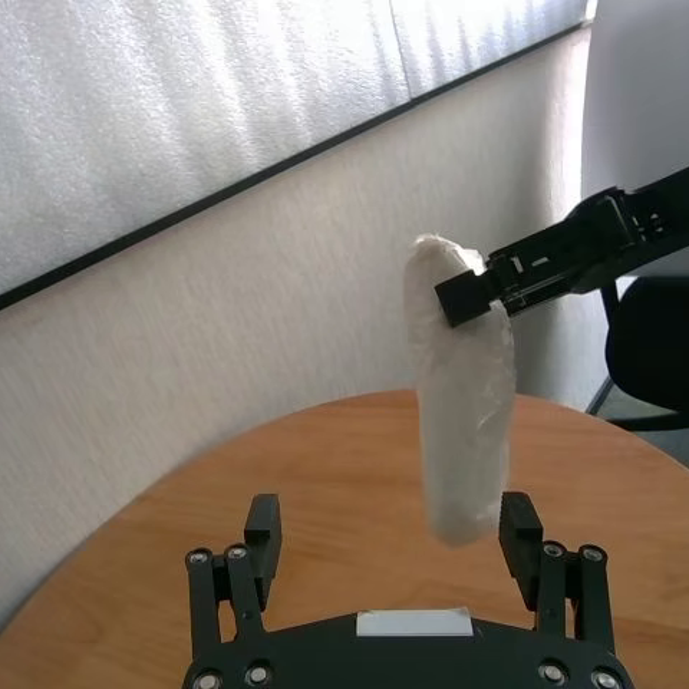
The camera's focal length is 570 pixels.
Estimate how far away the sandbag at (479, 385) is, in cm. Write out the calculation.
Physical size: about 4.0 cm
Endpoints: (417, 392), (514, 382)
Apparent size = sqrt((514 - 417)^2 + (392 - 382)^2) = 98 px
Depth = focal length * physical size / apparent size = 570 * 4.0 / 98 = 23.3 cm
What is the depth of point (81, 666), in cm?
42.7
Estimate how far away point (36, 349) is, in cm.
50.5
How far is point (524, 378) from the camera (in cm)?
129.0
